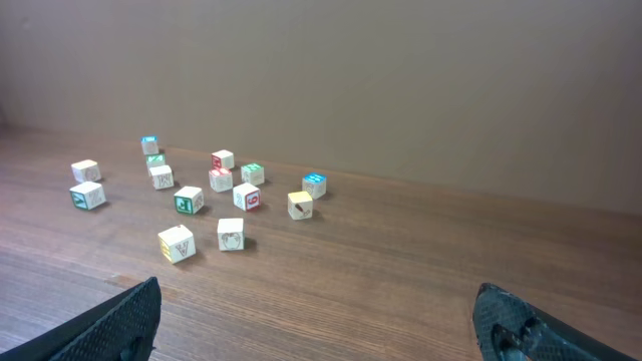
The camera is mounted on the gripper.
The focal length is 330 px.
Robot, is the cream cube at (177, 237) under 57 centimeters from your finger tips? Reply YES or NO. YES.
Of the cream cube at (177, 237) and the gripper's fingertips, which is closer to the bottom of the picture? The gripper's fingertips.
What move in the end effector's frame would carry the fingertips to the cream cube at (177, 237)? 16.8 centimeters to the left, then 15.0 centimeters down, then 24.7 centimeters forward.
